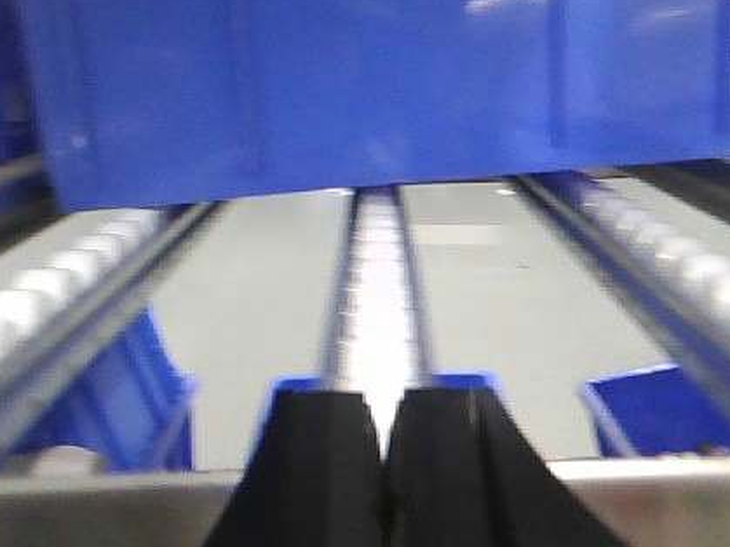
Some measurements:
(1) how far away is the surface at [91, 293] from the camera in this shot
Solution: 411 millimeters.
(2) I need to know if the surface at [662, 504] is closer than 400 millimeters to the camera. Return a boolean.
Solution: True
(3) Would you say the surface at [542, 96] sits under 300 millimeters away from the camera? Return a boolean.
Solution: False
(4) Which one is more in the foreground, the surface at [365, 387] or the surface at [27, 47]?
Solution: The surface at [365, 387].
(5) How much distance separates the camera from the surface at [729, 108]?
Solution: 533 millimeters.
